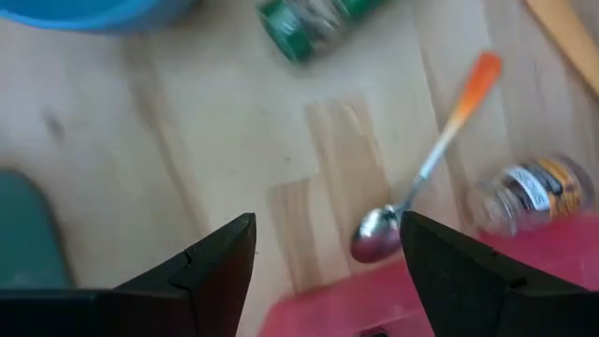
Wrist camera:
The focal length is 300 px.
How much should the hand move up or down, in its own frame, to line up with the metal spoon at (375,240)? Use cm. down by 6.3 centimeters
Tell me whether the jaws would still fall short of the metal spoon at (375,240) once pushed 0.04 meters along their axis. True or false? true
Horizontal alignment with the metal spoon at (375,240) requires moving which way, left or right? right
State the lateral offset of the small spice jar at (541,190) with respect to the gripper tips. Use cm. right by 13.1 centimeters
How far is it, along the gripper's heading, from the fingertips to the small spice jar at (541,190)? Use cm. about 6.6 centimeters
